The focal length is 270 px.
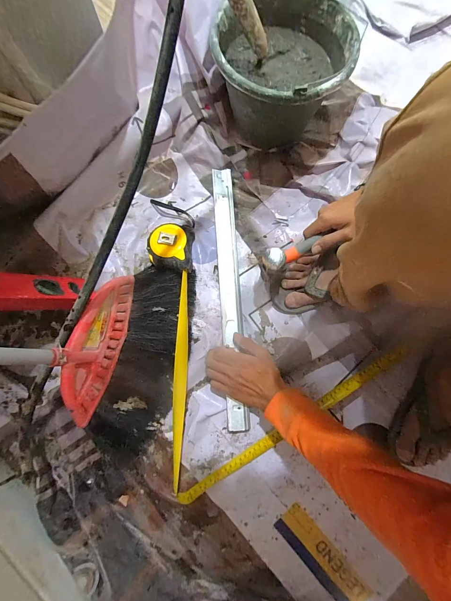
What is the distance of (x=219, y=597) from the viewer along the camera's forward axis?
0.44 meters

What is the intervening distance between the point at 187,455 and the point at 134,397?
145mm

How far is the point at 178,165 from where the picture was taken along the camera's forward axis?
579 millimetres

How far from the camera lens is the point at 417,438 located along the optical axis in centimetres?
47.5

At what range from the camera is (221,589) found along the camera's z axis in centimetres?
44.7

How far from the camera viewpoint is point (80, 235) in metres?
0.54

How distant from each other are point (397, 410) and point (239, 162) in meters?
0.58

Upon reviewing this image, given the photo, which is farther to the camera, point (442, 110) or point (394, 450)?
point (394, 450)

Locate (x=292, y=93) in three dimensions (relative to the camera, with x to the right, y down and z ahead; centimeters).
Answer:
(10.5, -32.8, 43.2)

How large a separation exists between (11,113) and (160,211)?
26.0 centimetres

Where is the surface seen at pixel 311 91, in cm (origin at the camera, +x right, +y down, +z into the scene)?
(13.8, -33.7, 43.9)

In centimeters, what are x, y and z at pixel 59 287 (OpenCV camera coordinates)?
(-28.8, -2.3, 47.8)

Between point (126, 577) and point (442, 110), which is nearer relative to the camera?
point (442, 110)

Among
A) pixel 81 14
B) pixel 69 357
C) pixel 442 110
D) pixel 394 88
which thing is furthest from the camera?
pixel 394 88

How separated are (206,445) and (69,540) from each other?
251mm

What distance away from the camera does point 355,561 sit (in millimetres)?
453

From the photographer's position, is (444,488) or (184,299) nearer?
(444,488)

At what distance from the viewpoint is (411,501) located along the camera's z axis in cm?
25.4

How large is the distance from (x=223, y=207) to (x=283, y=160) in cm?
17.1

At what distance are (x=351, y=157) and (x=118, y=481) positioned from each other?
757mm

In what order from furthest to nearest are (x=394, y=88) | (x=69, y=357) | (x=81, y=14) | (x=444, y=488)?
(x=394, y=88), (x=81, y=14), (x=69, y=357), (x=444, y=488)

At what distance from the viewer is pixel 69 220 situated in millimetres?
517

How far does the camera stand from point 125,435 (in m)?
0.45
